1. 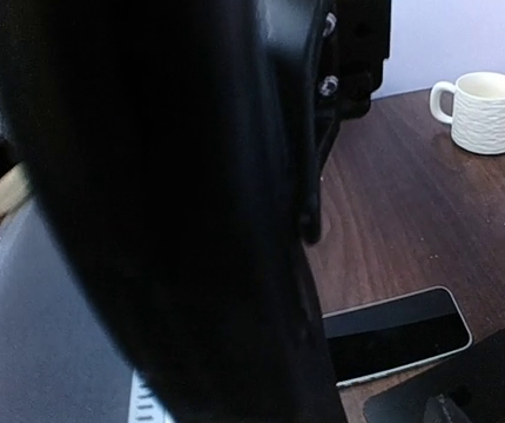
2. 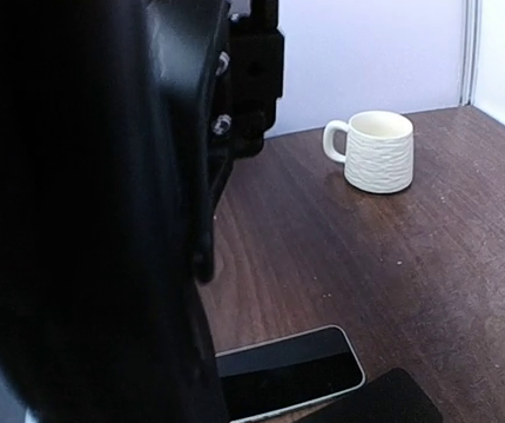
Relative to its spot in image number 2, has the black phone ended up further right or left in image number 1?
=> right
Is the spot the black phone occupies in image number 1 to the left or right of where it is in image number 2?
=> right
